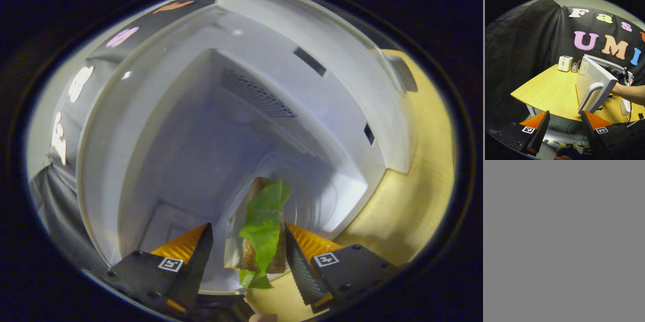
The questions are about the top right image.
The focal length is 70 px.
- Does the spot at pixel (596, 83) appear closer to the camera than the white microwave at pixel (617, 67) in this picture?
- yes
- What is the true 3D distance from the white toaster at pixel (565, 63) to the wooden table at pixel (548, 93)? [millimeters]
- Straight line: 415 mm.
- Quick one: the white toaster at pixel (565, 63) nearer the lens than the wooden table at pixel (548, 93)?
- no
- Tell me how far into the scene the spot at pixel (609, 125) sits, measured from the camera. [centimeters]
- Approximately 6.3 cm.
